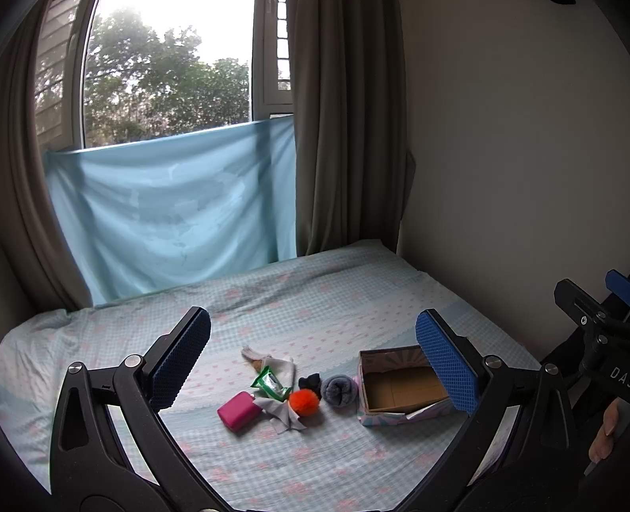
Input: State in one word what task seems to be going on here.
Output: Tidying
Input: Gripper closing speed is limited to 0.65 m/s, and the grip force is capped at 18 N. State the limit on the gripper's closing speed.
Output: The gripper's closing speed is limited to 0.65 m/s.
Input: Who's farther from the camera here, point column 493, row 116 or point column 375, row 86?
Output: point column 375, row 86
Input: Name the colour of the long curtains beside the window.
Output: Greyish brown
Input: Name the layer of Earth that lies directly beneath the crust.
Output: The mantle
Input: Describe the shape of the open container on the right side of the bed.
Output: Rectangular box
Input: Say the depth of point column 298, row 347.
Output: 70.2 centimeters
